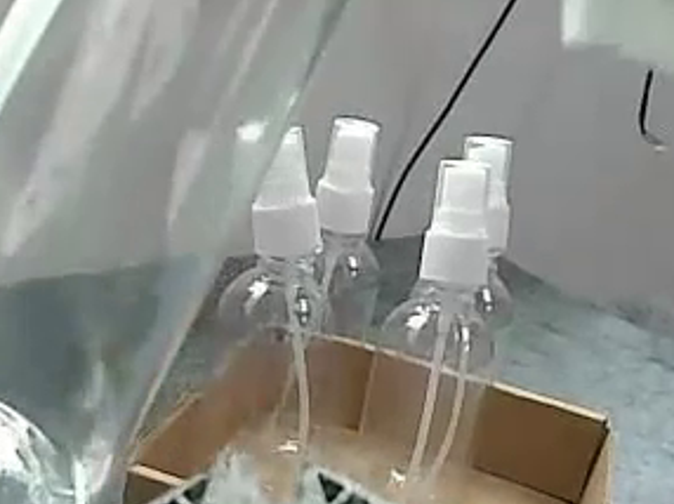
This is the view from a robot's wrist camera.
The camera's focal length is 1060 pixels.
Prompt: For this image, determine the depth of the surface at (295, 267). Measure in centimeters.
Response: about 35.4 cm

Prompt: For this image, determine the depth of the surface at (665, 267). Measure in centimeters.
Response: about 103.4 cm

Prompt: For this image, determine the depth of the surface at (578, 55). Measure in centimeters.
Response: about 81.2 cm

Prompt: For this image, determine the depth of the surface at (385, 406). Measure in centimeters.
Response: about 38.2 cm

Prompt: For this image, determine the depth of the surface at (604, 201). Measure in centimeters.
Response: about 91.5 cm

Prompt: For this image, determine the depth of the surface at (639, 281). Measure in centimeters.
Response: about 101.2 cm

